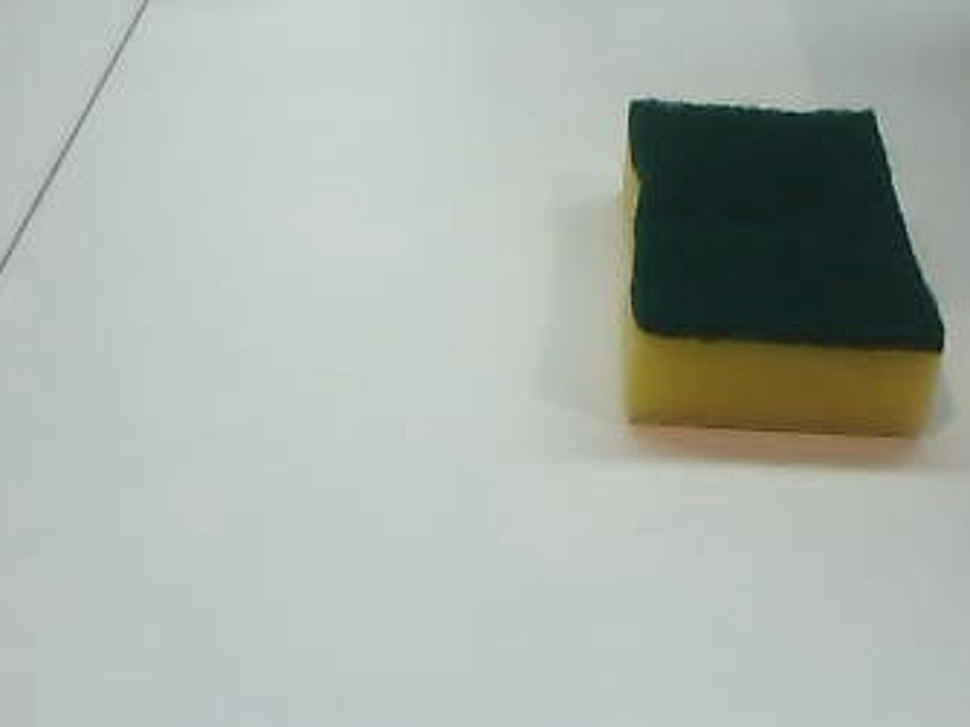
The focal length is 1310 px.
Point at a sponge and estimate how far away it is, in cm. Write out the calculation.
Pixel: (783, 314)
Edges: (631, 262), (917, 274)
Size in the image = √((917 - 631)² + (274 - 262)²) = 286 px
Real size ≈ 6.7 cm
Distance = focal length × real size / size in the image = 1310 × 6.7 / 286 = 30.7 cm
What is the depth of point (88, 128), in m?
0.416
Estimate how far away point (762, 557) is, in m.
0.279
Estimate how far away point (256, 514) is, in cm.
28.7
